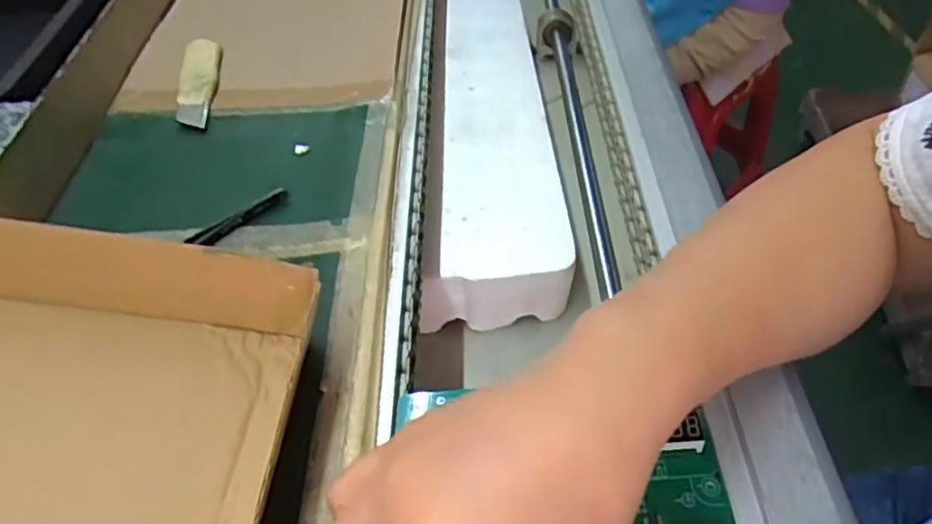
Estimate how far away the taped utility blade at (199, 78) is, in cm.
47.4
